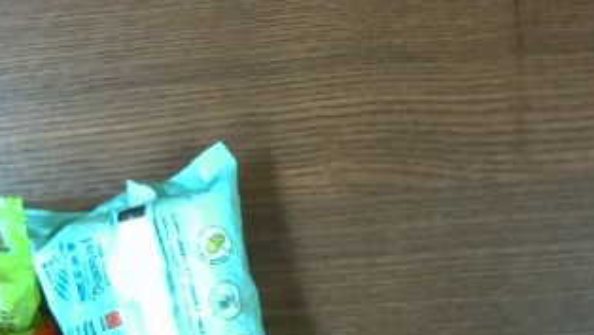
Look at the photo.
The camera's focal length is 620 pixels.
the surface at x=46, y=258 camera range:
210 millimeters
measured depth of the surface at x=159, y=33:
242 millimeters
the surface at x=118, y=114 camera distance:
240 millimeters
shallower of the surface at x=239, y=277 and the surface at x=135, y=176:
The surface at x=239, y=277
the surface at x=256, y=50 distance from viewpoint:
239 millimeters
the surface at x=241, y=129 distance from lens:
237 millimeters
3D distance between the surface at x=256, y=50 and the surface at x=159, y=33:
38 millimeters
